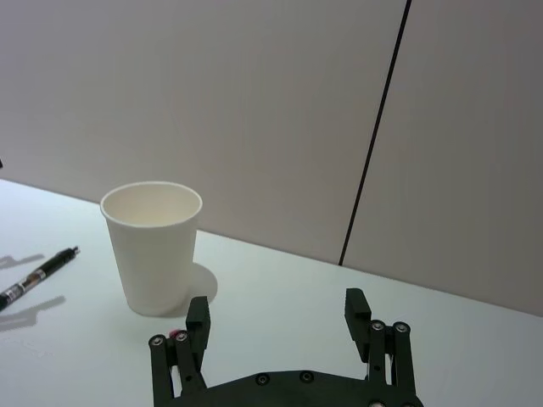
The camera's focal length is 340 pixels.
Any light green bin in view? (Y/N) N
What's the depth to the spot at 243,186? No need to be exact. 44cm
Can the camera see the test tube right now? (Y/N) N
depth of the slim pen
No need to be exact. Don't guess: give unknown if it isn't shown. 35cm
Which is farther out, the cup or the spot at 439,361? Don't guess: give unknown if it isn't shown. the spot at 439,361
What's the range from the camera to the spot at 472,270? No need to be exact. 41cm
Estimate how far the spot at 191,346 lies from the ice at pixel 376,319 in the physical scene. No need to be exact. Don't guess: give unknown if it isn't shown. unknown
